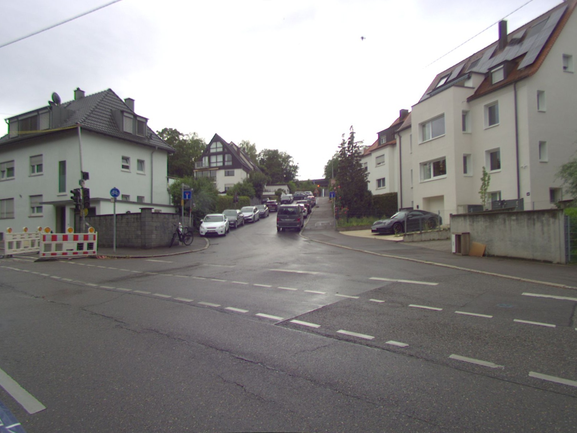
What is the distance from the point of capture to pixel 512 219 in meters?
12.0

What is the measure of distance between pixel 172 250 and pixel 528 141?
69.8 feet

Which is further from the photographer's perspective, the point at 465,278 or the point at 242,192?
the point at 242,192

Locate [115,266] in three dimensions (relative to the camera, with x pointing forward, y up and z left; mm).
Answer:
(12384, -1698, 6108)

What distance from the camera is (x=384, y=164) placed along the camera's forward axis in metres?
45.2

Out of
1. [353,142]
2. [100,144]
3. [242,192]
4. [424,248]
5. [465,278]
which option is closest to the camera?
[465,278]

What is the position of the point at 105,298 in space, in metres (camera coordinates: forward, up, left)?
(24.88, -5.64, 13.04)

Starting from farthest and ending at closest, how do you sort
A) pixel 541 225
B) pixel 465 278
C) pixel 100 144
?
pixel 100 144 → pixel 541 225 → pixel 465 278

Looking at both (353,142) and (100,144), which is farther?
(353,142)

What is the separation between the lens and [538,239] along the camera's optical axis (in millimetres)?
11212

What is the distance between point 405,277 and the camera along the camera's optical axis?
8.66 metres

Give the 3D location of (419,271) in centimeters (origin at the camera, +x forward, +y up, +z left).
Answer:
(945, -137, -334)

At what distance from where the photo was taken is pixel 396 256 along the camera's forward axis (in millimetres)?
12940

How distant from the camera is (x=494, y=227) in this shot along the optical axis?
12679mm

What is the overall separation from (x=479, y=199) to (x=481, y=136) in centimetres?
418

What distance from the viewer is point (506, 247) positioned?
40.3 feet

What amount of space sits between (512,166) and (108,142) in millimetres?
27210

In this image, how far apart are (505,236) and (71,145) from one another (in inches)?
1006

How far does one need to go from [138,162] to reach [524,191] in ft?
90.5

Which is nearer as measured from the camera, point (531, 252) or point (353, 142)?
point (531, 252)

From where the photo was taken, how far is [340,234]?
2508 centimetres

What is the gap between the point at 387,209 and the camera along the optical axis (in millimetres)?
34785

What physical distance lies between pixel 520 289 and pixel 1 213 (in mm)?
34931
